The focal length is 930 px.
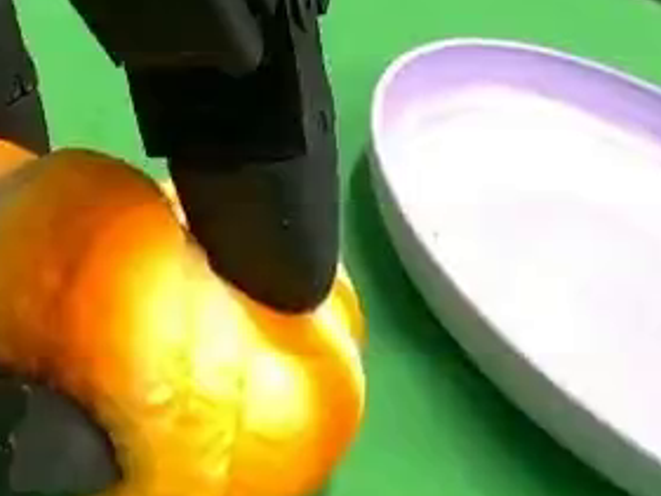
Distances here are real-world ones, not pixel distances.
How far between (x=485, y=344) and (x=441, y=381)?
17 mm

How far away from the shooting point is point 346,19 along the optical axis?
13.94 inches

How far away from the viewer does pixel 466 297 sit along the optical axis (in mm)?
208

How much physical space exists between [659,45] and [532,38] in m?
0.091

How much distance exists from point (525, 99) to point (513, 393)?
0.144 m

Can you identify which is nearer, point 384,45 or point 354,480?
point 354,480

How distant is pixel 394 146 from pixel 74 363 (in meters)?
0.166

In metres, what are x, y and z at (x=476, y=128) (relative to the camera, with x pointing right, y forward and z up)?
(0.046, 0.302, 0.039)

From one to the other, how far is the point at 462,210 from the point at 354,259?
0.146 ft

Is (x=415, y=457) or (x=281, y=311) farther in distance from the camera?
(x=415, y=457)

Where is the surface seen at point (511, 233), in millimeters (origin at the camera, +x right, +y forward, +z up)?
(51, 276, 5)

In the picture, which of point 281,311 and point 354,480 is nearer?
point 281,311

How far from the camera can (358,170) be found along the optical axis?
276mm

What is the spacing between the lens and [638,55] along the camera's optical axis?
1.464ft

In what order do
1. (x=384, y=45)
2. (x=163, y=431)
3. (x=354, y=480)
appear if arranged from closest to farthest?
(x=163, y=431)
(x=354, y=480)
(x=384, y=45)

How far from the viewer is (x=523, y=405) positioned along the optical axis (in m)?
0.209

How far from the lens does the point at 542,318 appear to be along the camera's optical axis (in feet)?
0.829

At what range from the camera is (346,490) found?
186mm

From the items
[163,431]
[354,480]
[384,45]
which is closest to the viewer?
[163,431]

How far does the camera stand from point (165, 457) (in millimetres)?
121

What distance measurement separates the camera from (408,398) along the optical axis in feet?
0.697

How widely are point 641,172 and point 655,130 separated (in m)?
0.020

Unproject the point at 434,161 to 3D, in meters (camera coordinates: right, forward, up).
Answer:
(0.030, 0.279, 0.026)
